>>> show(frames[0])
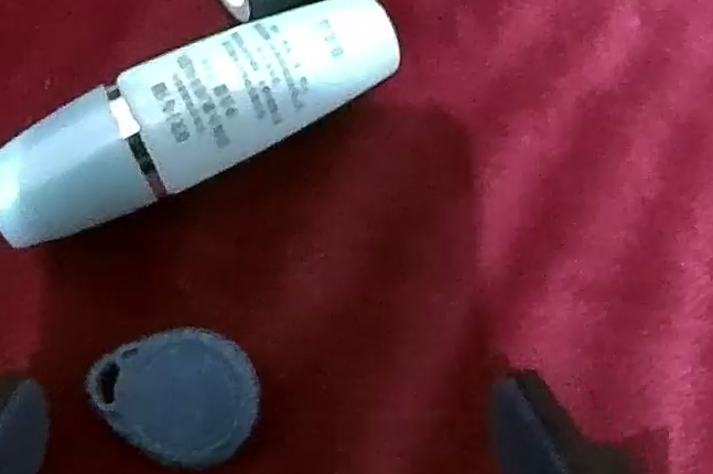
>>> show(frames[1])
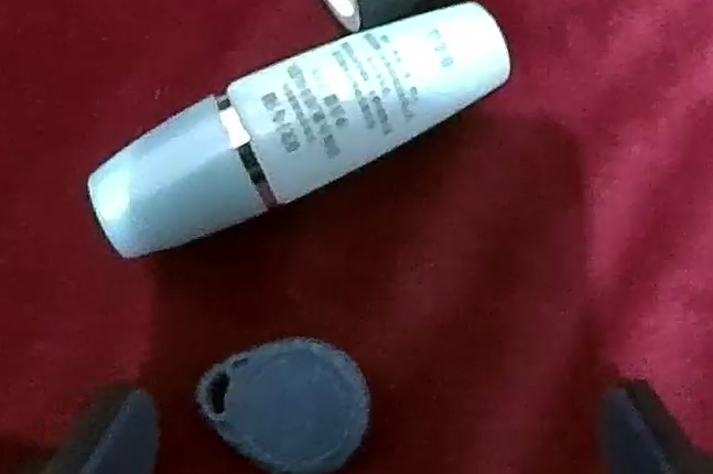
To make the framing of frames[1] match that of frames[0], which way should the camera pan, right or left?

right

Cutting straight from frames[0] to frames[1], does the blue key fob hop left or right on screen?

right

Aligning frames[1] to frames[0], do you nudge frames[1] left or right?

left

